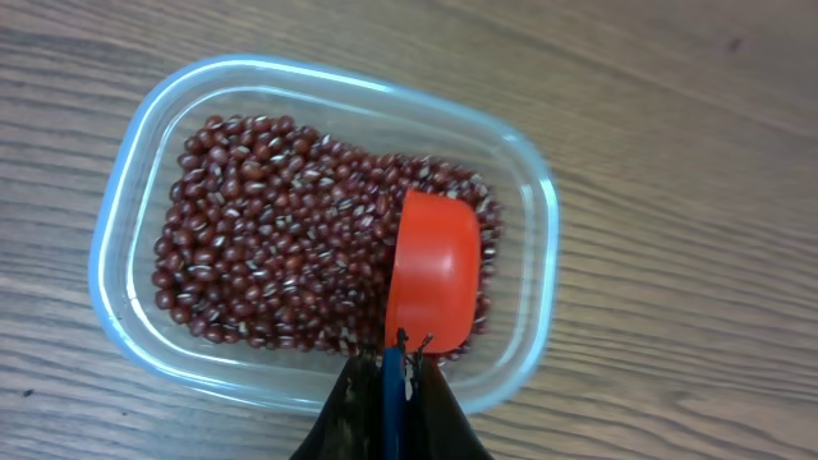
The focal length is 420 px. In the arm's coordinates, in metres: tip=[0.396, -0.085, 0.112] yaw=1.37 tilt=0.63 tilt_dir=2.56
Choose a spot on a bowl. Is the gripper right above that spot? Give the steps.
Bowl: at (385, 116)
Where the gripper would land: (353, 340)
Gap right in the picture ≈ 0.007 m
Gap up in the picture ≈ 0.088 m
Picture right, in the arm's axes = (cos(yaw), sin(yaw)) = (cos(1.37), sin(1.37)) = (0.199, 0.980)
Picture up, in the arm's axes = (-sin(yaw), cos(yaw)) = (-0.980, 0.199)
Move = gap right × picture right + gap up × picture up = 0.007 × (0.199, 0.980) + 0.088 × (-0.980, 0.199) = (-0.085, 0.024) m
Target = tip + move = (0.396, -0.085) + (-0.085, 0.024) = (0.311, -0.061) m
Length of the move = √((-0.085)² + 0.024²) = 0.088 m
Lined up (within 0.02 m)? 0.088 ≥ 0.02, so no
